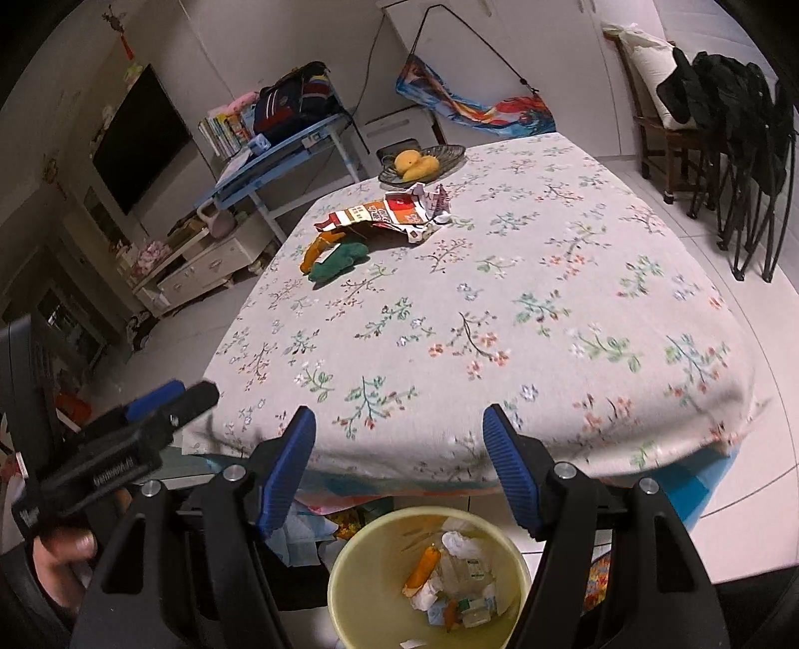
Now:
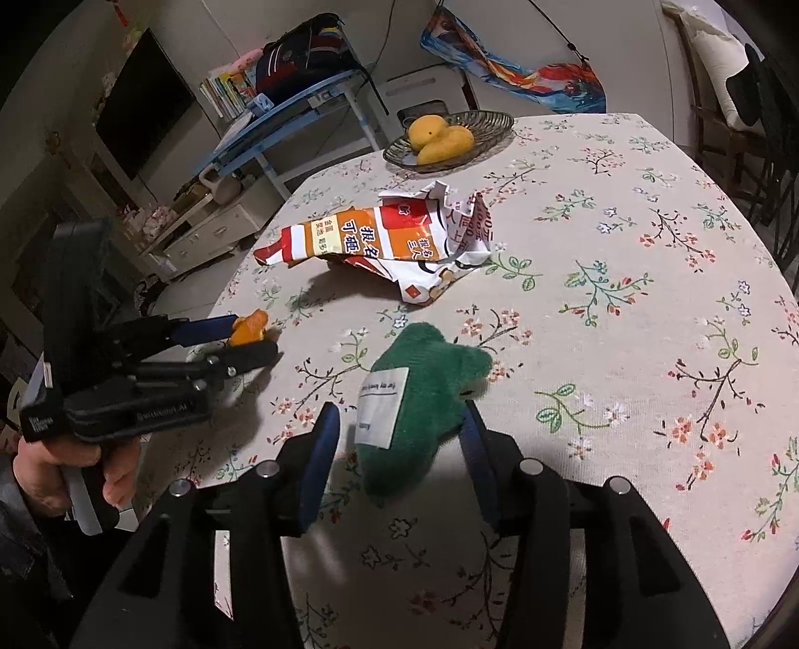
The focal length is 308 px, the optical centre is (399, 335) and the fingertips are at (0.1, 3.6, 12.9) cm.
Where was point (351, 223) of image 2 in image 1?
[373, 207]
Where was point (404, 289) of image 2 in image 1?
[409, 232]
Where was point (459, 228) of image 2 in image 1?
[433, 201]
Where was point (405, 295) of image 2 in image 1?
[410, 236]
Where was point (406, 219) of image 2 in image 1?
[402, 205]
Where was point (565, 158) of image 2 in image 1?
[498, 168]
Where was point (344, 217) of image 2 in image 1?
[368, 205]
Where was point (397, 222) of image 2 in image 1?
[397, 207]
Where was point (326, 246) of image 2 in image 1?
[362, 217]
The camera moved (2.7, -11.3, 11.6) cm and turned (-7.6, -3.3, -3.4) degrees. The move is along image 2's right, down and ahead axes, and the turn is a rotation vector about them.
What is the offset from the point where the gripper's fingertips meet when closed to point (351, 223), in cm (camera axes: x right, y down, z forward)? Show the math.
In image 1: (373, 207)
Lens distortion: too large to triangulate
Estimated depth ~ 17.4 cm
Right of the camera ~ -2.9 cm
Down from the camera ~ -6.7 cm
Offset = (right, down, depth) - fingertips = (-2.9, -6.7, 17.4) - (0.1, 3.6, 12.9) = (-3.0, -10.3, 4.5) cm
Is that point where the fingertips would close? no
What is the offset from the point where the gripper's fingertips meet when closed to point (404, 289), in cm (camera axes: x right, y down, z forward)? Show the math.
In image 1: (409, 232)
Lens distortion: small
With the camera's turn undone = (409, 232) rotated by (7.6, 3.3, 3.4) degrees = (436, 185)
Disparity in y = 185 - 289 = -104 px
Pixels from centre = 185 - 335 = -150 px
Depth = (focal length * move down - pixels from centre * move ahead) / disparity = (308 * (-11.3) - (-150) * 11.6) / (-104) = (-3480.4 - (-1740)) / (-104) = -1740.4 / (-104) = 16.7 cm
Right of the camera = (x - centre x) * depth / focal length = (404 - 399) * 16.7 / 308 = 0.3 cm
Down from the camera = (y - centre y) * depth / focal length = (289 - 335) * 16.7 / 308 = -2.5 cm
Offset = (right, down, depth) - fingertips = (0.3, -2.5, 16.7) - (0.1, 3.6, 12.9) = (0.2, -6.1, 3.8) cm
Is that point where the fingertips would close? no
